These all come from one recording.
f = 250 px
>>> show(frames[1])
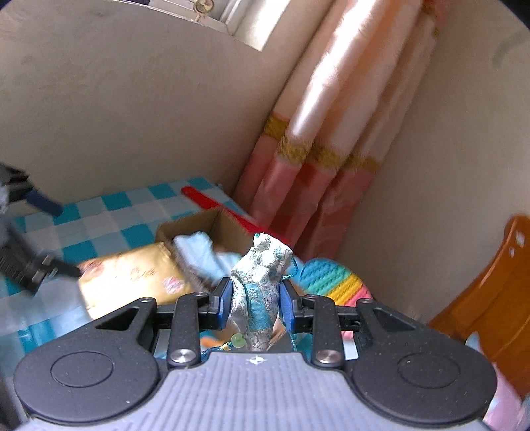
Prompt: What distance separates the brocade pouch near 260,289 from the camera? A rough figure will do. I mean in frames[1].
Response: 121mm.

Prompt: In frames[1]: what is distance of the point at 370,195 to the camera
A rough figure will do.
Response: 1010mm.

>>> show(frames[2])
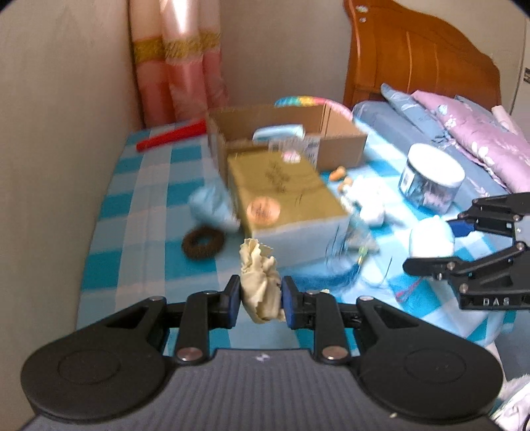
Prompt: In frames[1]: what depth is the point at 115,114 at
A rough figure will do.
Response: 339mm.

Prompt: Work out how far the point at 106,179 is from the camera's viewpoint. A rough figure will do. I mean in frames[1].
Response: 413mm.

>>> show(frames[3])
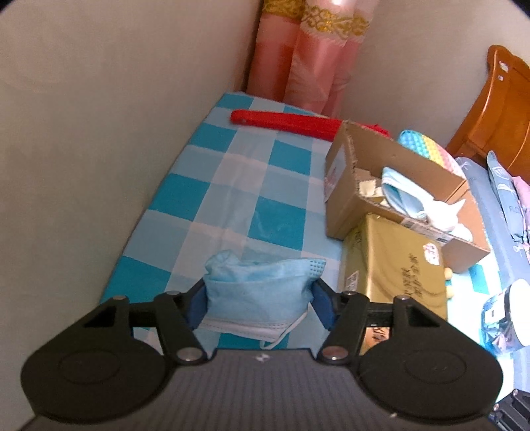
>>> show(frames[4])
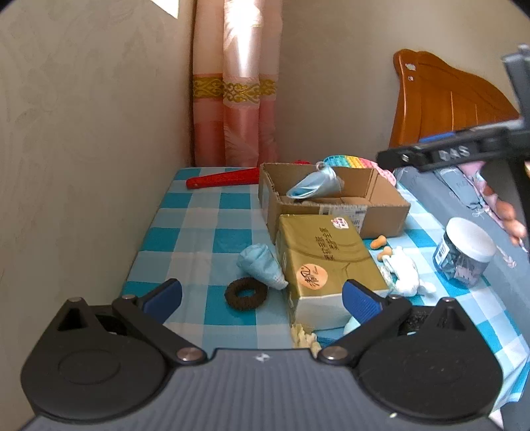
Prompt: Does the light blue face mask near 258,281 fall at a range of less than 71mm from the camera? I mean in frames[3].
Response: No.

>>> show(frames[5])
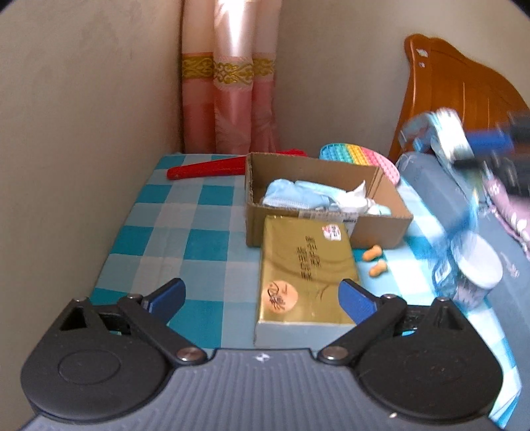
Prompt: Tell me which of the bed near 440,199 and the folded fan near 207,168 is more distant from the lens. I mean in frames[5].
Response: The bed.

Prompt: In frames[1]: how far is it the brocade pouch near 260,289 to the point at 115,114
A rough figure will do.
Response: 398mm.

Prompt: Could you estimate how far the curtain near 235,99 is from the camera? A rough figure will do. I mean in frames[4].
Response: 537mm.

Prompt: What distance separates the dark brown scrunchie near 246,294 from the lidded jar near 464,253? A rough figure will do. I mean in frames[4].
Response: 309mm.

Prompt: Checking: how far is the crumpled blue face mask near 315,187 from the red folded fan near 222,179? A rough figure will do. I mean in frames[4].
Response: 190mm.

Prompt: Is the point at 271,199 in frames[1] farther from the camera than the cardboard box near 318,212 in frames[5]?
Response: Yes.

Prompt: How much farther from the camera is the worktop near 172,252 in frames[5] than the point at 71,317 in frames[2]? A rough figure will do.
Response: 118mm.

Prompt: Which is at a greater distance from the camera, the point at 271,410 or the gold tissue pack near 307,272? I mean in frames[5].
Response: The gold tissue pack near 307,272.

